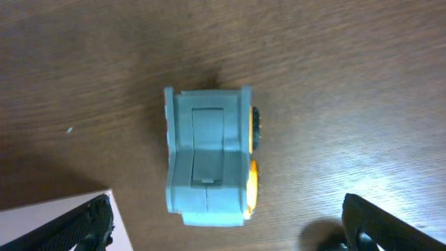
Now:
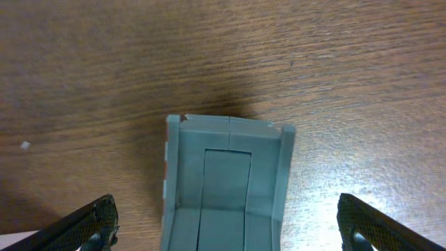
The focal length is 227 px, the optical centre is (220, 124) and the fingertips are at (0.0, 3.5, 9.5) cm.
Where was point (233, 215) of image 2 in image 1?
[215, 153]
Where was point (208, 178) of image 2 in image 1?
[196, 129]
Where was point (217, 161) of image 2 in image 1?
[201, 116]
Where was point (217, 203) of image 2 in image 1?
[204, 146]
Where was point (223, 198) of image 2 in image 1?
[208, 142]
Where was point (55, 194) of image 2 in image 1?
[95, 167]
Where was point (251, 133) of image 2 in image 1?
[222, 95]
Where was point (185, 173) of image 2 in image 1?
[180, 126]
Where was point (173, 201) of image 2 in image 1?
[174, 147]
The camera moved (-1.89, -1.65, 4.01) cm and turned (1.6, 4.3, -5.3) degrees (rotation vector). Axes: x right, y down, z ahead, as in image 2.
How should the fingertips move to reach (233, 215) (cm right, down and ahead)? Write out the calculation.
Same point in image 1: (215, 153)
Lens distortion: small
Without the rotation = (215, 153) rotated by (-1.6, -4.3, 5.3) degrees = (195, 158)
Disparity in y = 158 - 215 = -57 px
Pixels from centre = 158 - 124 = 34 px
Depth = (focal length · move down - pixels from centre · move ahead) / disparity = (227 · (-1.65) - 34 · 4.01) / (-57) = (-374.55 - 136.34) / (-57) = -510.89 / (-57) = 9.0 cm
Right of the camera = (x - centre x) · depth / focal length = (233 - 220) · 9.0 / 227 = 0.5 cm
Down from the camera = (y - centre y) · depth / focal length = (215 - 124) · 9.0 / 227 = 3.6 cm
From the fingertips = (right, down, depth) - fingertips = (0.5, 3.6, 9.0) - (0.0, 3.5, 9.5) = (0.5, 0.1, -0.5) cm
Between the fingers? yes
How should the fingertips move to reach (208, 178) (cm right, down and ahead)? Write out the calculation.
Same point in image 1: (196, 129)
Lens distortion: small
Without the rotation = (196, 129) rotated by (-1.6, -4.3, 5.3) degrees = (178, 132)
Disparity in y = 132 - 178 = -46 px
Pixels from centre = 132 - 124 = 8 px
Depth = (focal length · move down - pixels from centre · move ahead) / disparity = (227 · (-1.65) - 8 · 4.01) / (-46) = (-374.55 - 32.08) / (-46) = -406.63 / (-46) = 8.8 cm
Right of the camera = (x - centre x) · depth / focal length = (208 - 220) · 8.8 / 227 = -0.5 cm
Down from the camera = (y - centre y) · depth / focal length = (178 - 124) · 8.8 / 227 = 2.1 cm
From the fingertips = (right, down, depth) - fingertips = (-0.5, 2.1, 8.8) - (0.0, 3.5, 9.5) = (-0.5, -1.4, -0.7) cm
Between the fingers? maybe
